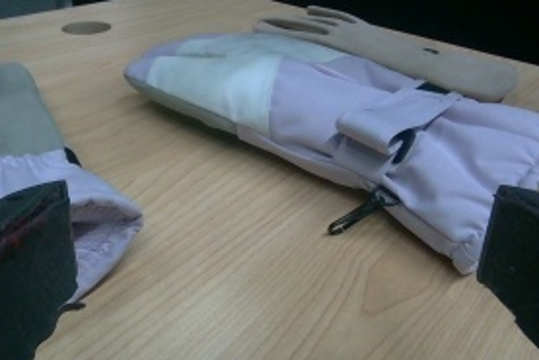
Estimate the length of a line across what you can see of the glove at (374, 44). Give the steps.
True span ≈ 22.1 cm
Opposite edges: (284, 17), (513, 87)
Apparent span = √((513 − 284)² + (87 − 17)²) = 239 px
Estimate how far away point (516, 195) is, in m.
0.081
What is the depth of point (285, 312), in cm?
15.8
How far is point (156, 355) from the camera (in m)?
0.141
